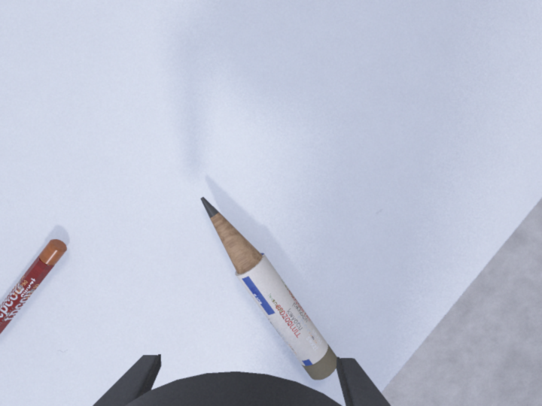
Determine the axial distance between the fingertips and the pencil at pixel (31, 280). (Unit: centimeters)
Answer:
Looking down the gripper's axis, the fingertips are behind the pencil at pixel (31, 280) by 5.8 cm.
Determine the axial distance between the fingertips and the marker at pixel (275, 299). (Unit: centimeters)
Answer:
Looking down the gripper's axis, the fingertips are behind the marker at pixel (275, 299) by 4.9 cm.
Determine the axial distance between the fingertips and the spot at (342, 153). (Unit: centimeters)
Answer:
Looking down the gripper's axis, the fingertips are behind the spot at (342, 153) by 6.5 cm.
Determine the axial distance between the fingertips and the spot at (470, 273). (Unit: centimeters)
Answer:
Looking down the gripper's axis, the fingertips are behind the spot at (470, 273) by 6.8 cm.
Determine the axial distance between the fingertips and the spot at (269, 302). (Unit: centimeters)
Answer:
Looking down the gripper's axis, the fingertips are behind the spot at (269, 302) by 4.9 cm.
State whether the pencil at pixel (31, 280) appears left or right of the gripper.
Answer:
To bring the tool in line with the pencil at pixel (31, 280), nudge it left.
